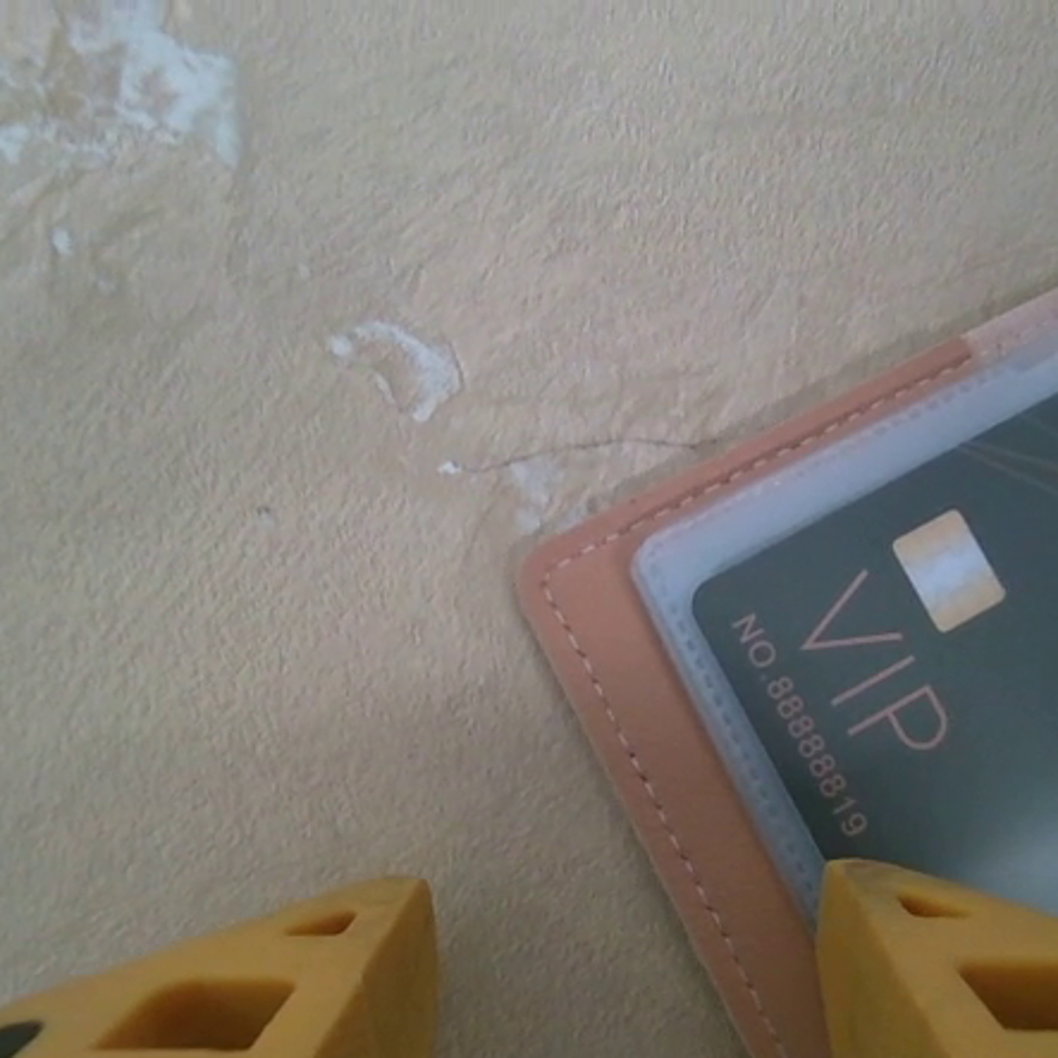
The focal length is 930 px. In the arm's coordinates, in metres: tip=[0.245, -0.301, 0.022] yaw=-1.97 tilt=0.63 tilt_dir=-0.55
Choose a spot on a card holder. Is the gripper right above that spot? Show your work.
Card holder: pixel (669, 765)
Spot straight below the gripper: (613, 897)
Error right in the picture ~ 0.005 m
Error up in the picture ~ 0.014 m
Picture right, in the arm's axes = (cos(yaw), sin(yaw)) = (cos(-1.97), sin(-1.97)) = (-0.389, -0.921)
Picture up, in the arm's axes = (-sin(yaw), cos(yaw)) = (0.921, -0.389)
Move = error right * picture right + error up * picture up = 0.005 * (-0.389, -0.921) + 0.014 * (0.921, -0.389) = (0.011, -0.010) m
Goal = tip + move = (0.245, -0.301) + (0.011, -0.010) = (0.256, -0.311) m
Length of the move = sqrt(0.011**2 + (-0.010)**2) = 0.015 m
Lined up (within 0.02 m)? 0.015 < 0.02, so yes
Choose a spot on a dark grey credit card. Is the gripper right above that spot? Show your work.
Dark grey credit card: pixel (1004, 717)
Spot straight below the gripper: (613, 897)
Error right in the picture ~ 0.039 m
Error up in the picture ~ 0.020 m
Picture right, in the arm's axes = (cos(yaw), sin(yaw)) = (cos(-1.97), sin(-1.97)) = (-0.389, -0.921)
Picture up, in the arm's axes = (-sin(yaw), cos(yaw)) = (0.921, -0.389)
Move = error right * picture right + error up * picture up = 0.039 * (-0.389, -0.921) + 0.020 * (0.921, -0.389) = (0.003, -0.044) m
Goal = tip + move = (0.245, -0.301) + (0.003, -0.044) = (0.248, -0.345) m
Length of the move = sqrt(0.003**2 + (-0.044)**2) = 0.044 m
Lined up (within 0.02 m)? 0.044 >= 0.02, so no
